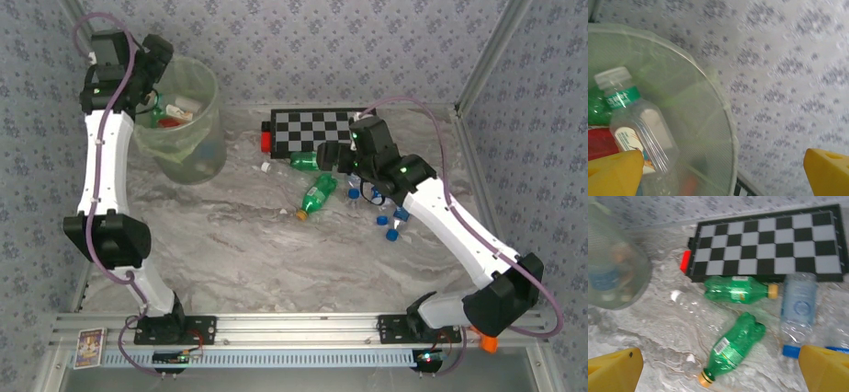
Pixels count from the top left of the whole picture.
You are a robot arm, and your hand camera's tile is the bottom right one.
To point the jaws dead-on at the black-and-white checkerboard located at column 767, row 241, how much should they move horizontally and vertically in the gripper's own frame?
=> Adjust 4.5 inches right and 1.0 inches up.
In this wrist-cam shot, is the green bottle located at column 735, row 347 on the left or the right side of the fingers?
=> Hmm, right.
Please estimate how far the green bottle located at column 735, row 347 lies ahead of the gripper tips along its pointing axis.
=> 5.9 inches ahead.
